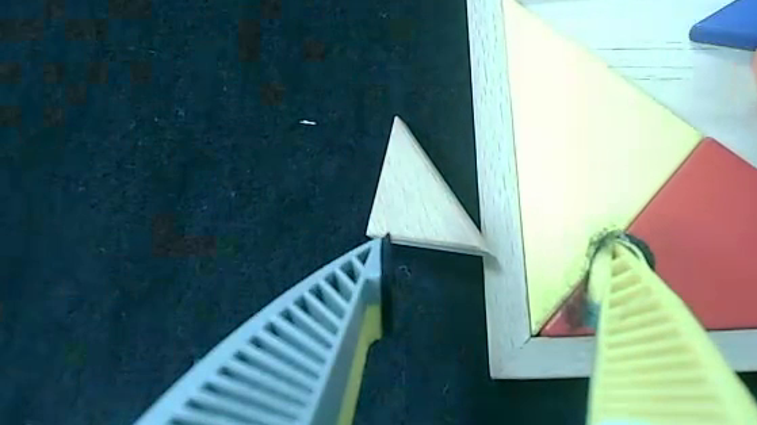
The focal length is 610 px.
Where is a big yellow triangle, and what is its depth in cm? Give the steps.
Location: (600, 146)
Edges: (516, 165), (691, 150)
Size in the image = sqrt((691 - 516)**2 + (165 - 150)**2) = 176 px
Actual size ~ 4.5 cm
Distance = focal length * actual size / size in the image = 610 * 4.5 / 176 = 15.6 cm
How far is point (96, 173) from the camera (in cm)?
18.0
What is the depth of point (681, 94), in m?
0.17
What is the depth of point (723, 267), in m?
0.15
